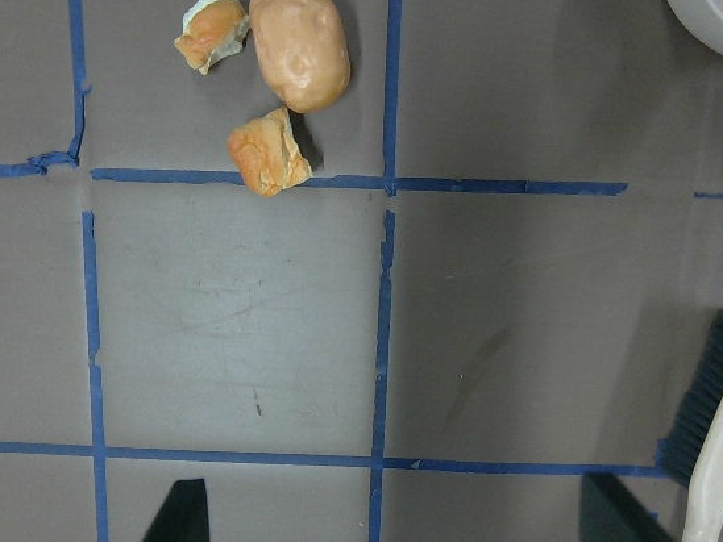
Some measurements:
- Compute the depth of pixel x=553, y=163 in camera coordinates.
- 474 millimeters
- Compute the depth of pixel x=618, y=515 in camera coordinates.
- 127 millimeters
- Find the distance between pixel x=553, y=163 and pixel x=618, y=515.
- 384 millimeters
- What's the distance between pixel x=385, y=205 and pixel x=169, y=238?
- 174 millimeters
